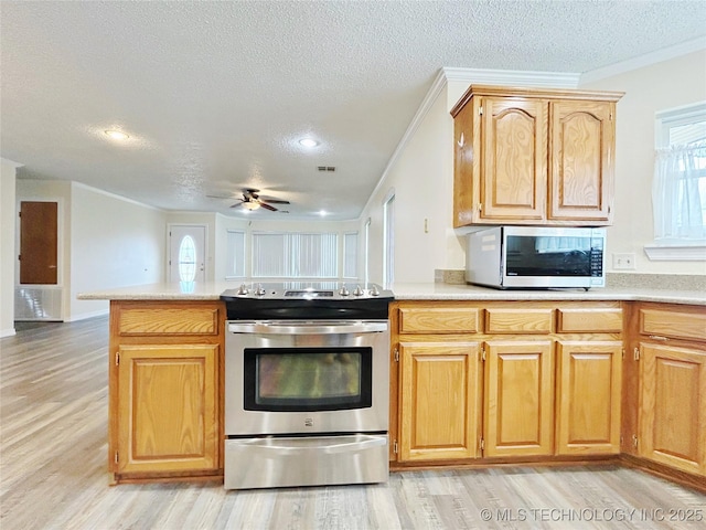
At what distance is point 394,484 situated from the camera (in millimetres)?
1757

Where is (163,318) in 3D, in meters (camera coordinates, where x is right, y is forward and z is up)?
(-0.85, 1.69, -0.24)

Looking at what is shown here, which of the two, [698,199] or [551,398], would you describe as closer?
[551,398]

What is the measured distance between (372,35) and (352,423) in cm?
207

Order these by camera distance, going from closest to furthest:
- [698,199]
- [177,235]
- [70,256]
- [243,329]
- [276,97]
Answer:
[243,329], [698,199], [276,97], [70,256], [177,235]

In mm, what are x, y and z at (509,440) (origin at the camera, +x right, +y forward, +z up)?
(762, 1843, -854)

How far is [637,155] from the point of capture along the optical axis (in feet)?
8.02

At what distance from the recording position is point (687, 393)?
5.60 ft

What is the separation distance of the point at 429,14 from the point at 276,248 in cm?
858

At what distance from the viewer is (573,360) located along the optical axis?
186 centimetres

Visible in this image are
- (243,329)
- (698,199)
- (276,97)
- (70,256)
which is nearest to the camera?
(243,329)

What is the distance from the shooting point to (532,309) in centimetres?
185

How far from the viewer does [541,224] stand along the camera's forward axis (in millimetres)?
2152

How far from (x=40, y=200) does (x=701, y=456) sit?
312 inches

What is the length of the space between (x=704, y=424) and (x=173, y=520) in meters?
2.29

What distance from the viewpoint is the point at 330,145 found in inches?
157

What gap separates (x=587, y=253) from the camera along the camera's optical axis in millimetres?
2053

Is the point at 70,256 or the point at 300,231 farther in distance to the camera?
the point at 300,231

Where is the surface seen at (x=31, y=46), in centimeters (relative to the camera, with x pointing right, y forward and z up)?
(-191, 224, 129)

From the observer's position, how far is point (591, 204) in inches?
84.4

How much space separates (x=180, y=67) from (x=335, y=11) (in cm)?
116

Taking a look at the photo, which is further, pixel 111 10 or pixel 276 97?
pixel 276 97

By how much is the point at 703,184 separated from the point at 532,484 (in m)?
2.02
